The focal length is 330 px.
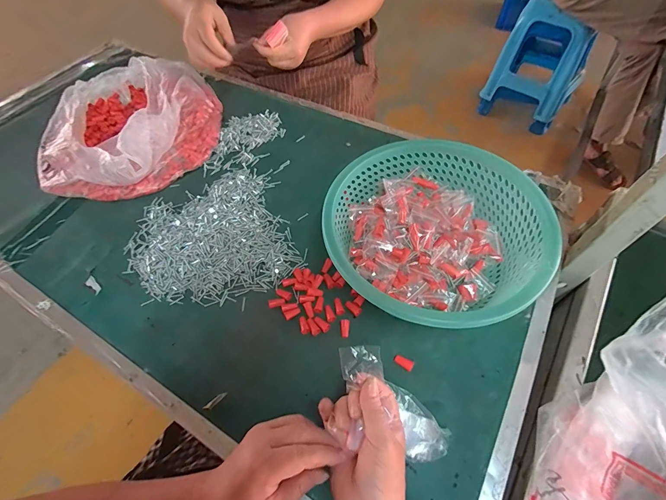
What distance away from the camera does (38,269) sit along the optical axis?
54.2 cm

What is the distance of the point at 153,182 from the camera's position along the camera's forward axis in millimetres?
603

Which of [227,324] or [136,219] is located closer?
[227,324]

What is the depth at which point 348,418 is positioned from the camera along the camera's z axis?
0.328m

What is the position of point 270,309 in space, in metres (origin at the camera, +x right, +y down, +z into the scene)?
(-0.087, 0.083, 0.464)

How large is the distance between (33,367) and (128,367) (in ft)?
4.339

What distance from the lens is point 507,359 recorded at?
412 mm

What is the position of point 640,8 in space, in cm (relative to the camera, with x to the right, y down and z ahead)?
(106.2, -83.3, 114.5)

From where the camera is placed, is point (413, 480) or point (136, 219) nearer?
point (413, 480)

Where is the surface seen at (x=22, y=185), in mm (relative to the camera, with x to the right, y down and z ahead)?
(-603, -126, 645)

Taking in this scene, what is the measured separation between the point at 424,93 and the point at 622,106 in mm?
914

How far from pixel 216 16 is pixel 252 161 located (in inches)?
9.77

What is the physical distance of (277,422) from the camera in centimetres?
32.2

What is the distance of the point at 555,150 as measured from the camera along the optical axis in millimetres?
1636

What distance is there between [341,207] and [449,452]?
315mm

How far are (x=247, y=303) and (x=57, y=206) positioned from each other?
445 mm

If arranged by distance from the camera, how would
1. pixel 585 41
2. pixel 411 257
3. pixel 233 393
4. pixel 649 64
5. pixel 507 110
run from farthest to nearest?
pixel 507 110, pixel 585 41, pixel 649 64, pixel 411 257, pixel 233 393

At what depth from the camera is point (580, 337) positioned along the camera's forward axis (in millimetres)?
411

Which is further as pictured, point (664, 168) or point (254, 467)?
point (664, 168)

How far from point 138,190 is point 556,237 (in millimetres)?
655

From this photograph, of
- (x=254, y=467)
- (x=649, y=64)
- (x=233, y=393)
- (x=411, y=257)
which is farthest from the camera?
(x=649, y=64)

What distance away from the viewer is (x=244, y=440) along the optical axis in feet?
1.051

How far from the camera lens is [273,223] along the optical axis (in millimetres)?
543
